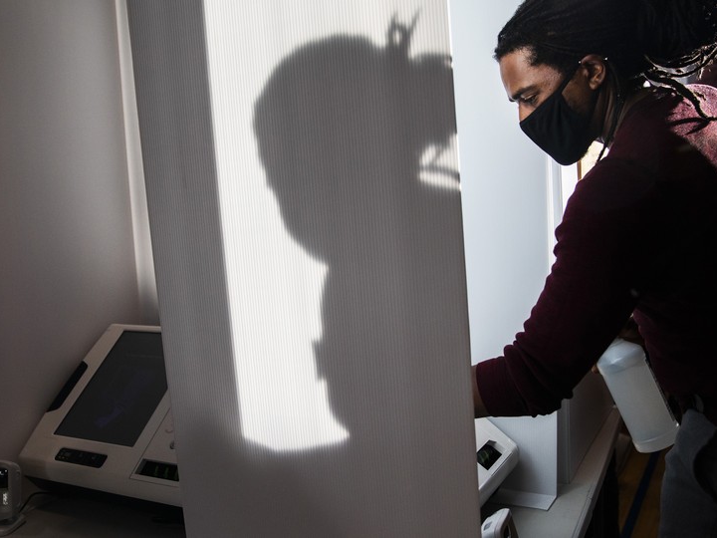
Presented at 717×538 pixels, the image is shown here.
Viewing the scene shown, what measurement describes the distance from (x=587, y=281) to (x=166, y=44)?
60 centimetres

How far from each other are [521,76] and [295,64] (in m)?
0.33

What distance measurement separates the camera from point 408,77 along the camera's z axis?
0.76m

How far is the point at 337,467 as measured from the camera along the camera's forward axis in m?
0.86

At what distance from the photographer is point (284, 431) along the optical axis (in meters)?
0.89

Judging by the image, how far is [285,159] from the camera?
0.85 m

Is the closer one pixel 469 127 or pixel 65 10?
pixel 469 127

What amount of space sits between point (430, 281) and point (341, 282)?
111mm

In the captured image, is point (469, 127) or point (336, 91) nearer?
point (336, 91)

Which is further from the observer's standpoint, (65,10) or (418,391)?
(65,10)

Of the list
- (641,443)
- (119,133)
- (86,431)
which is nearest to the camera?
(641,443)

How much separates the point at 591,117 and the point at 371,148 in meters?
0.35

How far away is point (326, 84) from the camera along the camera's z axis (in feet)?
2.66

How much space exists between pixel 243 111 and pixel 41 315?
96 centimetres

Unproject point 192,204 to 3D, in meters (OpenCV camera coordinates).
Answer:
(-0.22, -0.08, 0.91)

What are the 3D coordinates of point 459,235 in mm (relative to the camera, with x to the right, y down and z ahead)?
(113, -37, 768)

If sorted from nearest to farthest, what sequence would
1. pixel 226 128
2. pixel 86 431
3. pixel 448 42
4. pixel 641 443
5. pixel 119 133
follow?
1. pixel 448 42
2. pixel 226 128
3. pixel 641 443
4. pixel 86 431
5. pixel 119 133

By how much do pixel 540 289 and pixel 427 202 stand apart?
2.16 feet

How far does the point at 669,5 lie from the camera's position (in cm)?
88

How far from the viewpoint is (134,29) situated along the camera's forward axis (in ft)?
2.95

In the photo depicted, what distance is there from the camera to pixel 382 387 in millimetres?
826

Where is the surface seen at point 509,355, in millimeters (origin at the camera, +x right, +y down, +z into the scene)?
(186, 106, 850)

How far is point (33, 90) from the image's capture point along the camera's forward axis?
1.54 m
